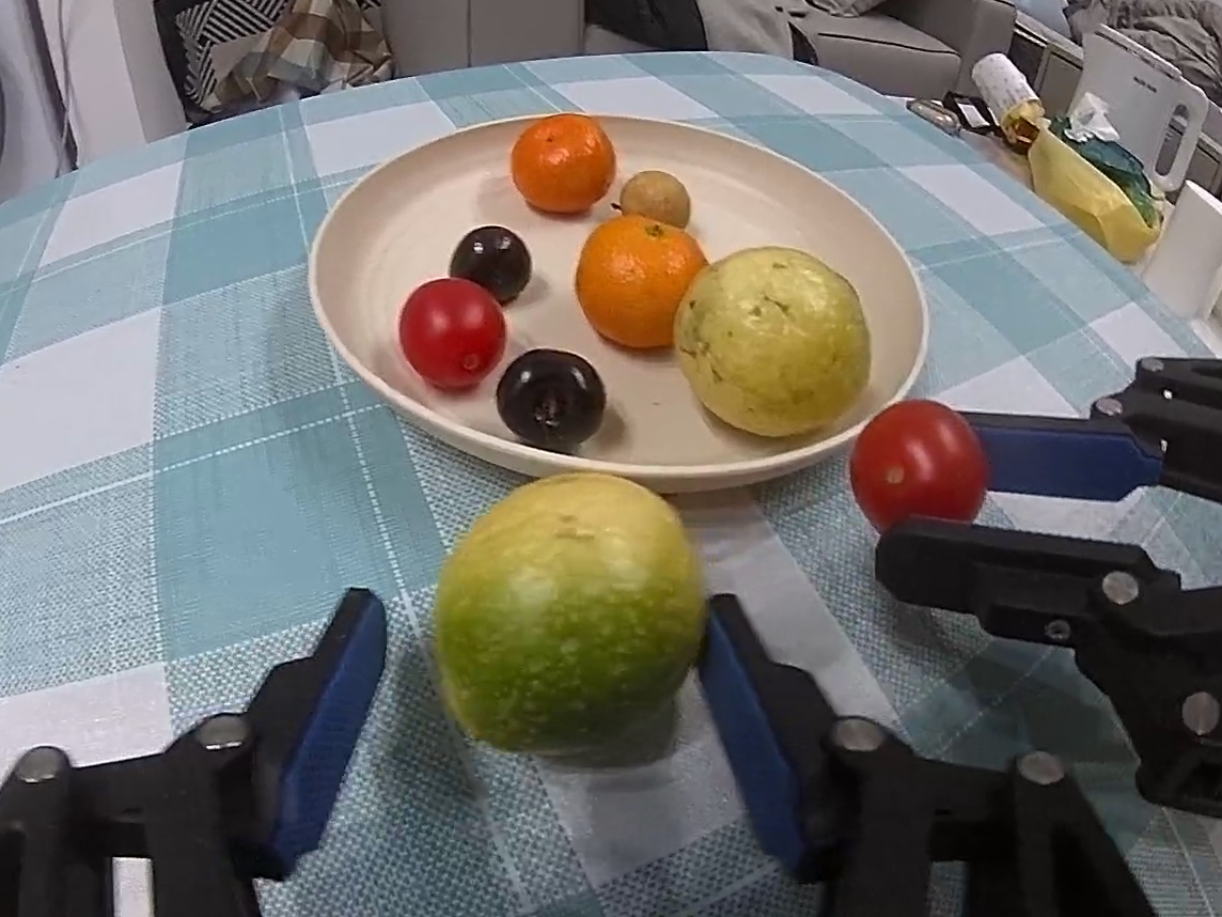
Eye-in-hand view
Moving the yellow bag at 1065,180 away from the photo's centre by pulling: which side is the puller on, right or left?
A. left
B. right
B
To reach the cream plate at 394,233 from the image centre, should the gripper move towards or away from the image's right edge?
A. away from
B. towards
A
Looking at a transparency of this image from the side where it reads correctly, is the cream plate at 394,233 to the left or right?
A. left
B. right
A
